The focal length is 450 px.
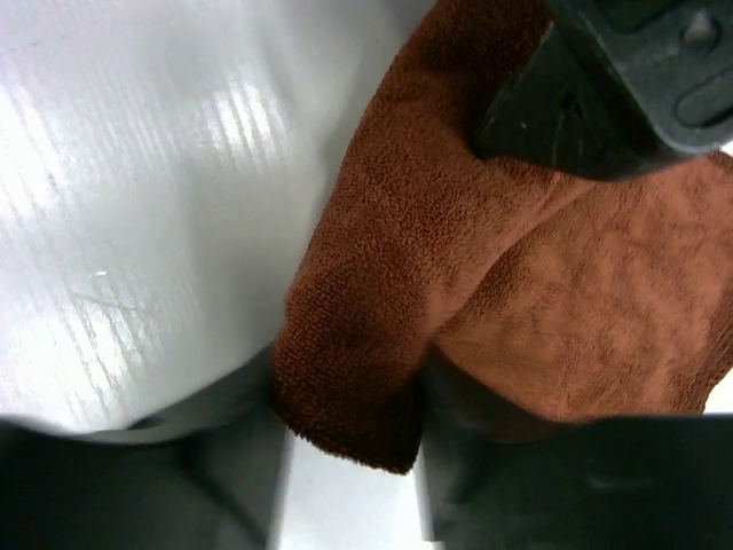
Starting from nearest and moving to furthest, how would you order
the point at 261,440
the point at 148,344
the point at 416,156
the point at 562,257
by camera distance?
the point at 261,440
the point at 416,156
the point at 148,344
the point at 562,257

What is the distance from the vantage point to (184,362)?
5.55 inches

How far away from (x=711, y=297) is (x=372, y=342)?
0.504 ft

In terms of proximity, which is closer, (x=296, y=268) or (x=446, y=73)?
(x=446, y=73)

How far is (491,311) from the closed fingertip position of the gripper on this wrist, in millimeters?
47

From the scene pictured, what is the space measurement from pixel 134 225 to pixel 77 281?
0.074ft

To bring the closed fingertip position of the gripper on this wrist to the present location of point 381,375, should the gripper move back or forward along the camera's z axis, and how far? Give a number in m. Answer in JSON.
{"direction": "back", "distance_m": 0.043}

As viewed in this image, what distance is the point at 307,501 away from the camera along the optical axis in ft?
0.535

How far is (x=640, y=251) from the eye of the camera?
0.166 m

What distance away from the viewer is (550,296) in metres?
0.158

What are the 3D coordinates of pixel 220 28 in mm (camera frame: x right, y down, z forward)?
(-42, -70, 126)

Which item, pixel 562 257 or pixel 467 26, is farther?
pixel 562 257

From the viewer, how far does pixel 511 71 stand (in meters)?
0.119

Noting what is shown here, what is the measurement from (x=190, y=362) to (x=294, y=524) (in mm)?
73

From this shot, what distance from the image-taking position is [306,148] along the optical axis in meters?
0.140

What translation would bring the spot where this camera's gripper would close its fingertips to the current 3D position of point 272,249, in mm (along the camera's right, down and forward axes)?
(-25, -28, -6)

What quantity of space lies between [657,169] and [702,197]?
147 mm

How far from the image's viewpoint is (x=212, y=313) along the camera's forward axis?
141 millimetres

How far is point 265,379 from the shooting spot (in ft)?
0.323

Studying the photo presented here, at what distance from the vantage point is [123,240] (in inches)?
5.08

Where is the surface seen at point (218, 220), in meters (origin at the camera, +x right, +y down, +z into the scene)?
(-0.045, -0.017, 0.136)

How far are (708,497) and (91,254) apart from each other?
142mm

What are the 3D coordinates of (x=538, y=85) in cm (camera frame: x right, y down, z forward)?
(2.6, -2.9, 6.8)

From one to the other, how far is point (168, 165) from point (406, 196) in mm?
69

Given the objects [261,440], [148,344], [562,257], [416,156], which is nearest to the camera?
[261,440]

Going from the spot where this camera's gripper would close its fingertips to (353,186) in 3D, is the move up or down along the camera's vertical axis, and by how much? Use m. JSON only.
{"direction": "up", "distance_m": 0.043}

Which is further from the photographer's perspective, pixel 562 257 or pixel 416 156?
pixel 562 257
